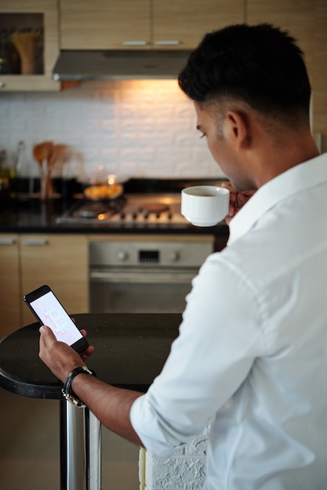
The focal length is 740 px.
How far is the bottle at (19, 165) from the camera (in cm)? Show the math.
Opposite edges: (18, 141), (31, 195)
Real size ≈ 32.4 cm
Size in the image = √((31 − 18)² + (195 − 141)²) = 56 px
Depth = focal length × real size ÷ size in the image = 740 × 32.4 ÷ 56 = 428.1 cm
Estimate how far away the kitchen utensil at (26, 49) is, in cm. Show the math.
Opposite edges: (26, 29), (26, 74)
Real size ≈ 23.3 cm
Size in the image = 74 − 29 = 45 px
Depth = focal length × real size ÷ size in the image = 740 × 23.3 ÷ 45 = 383.2 cm
